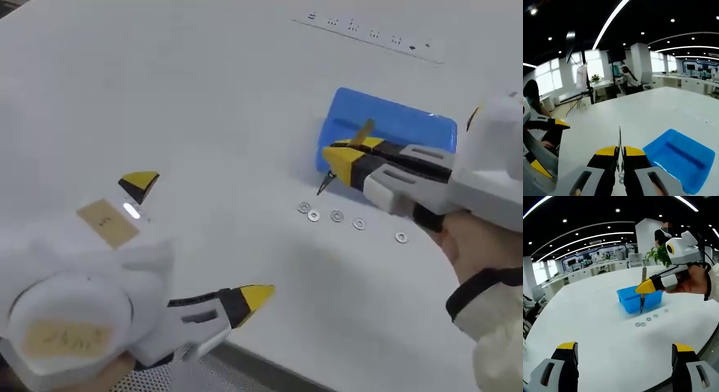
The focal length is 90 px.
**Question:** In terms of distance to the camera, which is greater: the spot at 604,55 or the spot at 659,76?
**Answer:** The spot at 604,55 is more distant.

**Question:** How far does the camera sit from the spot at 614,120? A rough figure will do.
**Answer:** 40 centimeters.

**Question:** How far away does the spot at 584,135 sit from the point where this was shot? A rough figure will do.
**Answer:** Roughly 31 centimeters.

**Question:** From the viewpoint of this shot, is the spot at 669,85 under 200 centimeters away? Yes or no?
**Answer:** no

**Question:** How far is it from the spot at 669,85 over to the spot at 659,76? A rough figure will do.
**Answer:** Best guess: 58 centimeters.

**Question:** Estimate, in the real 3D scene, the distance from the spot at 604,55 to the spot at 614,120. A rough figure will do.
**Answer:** Looks like 469 centimeters.

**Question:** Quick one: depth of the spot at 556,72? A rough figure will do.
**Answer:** Approximately 338 centimeters.

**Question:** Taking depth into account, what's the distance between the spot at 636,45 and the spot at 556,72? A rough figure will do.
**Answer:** Around 422 centimeters.

